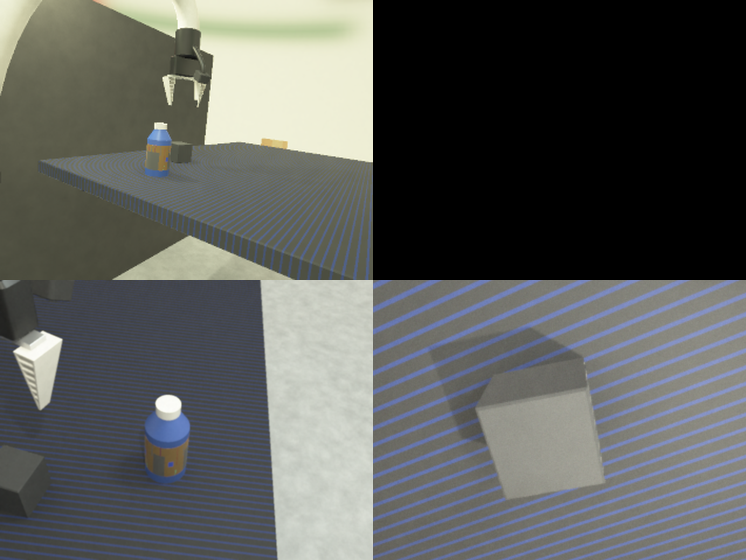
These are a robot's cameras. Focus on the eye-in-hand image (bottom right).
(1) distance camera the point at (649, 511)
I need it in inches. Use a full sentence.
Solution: From the viewpoint of this photo, the point at (649, 511) is 11.2 in away.
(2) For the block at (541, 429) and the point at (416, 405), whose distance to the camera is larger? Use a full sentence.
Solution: In this photo, of the block at (541, 429) and the point at (416, 405), the more distant one is the point at (416, 405).
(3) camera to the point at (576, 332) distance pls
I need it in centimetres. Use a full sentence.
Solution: The point at (576, 332) lies at roughly 23.4 cm from the camera.
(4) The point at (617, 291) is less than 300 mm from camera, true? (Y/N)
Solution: Y
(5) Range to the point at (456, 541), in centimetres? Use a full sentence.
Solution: Looking through the camera, the point at (456, 541) is about 30.1 cm away.
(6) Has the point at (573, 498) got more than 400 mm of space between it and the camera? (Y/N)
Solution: N
